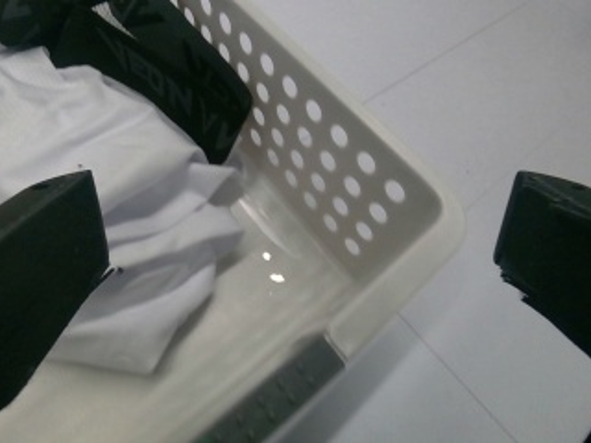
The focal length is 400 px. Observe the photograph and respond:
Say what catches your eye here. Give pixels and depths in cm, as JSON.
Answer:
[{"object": "basket", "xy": [434, 216], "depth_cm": 13.3}]

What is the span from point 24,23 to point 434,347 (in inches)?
10.52

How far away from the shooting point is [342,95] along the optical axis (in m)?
0.146

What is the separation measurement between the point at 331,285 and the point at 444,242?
8.4 centimetres

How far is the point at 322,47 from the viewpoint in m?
0.281

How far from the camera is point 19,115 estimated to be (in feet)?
0.599

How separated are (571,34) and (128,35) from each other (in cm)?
33.5

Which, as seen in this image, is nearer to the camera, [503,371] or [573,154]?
[503,371]

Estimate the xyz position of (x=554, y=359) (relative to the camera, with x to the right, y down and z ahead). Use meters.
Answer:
(0.127, 0.068, 0.203)

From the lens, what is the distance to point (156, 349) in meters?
0.161

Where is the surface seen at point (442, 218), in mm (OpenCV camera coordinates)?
(46, -1, 129)

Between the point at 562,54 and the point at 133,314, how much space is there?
1.156 feet

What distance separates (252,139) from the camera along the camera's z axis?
210 mm

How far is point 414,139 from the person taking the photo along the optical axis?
25.5 cm

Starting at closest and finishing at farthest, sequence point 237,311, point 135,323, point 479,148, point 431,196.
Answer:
point 431,196 < point 135,323 < point 237,311 < point 479,148

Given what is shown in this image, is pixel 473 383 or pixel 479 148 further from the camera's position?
pixel 479 148

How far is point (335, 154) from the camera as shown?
6.37 inches

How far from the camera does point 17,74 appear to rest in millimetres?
198
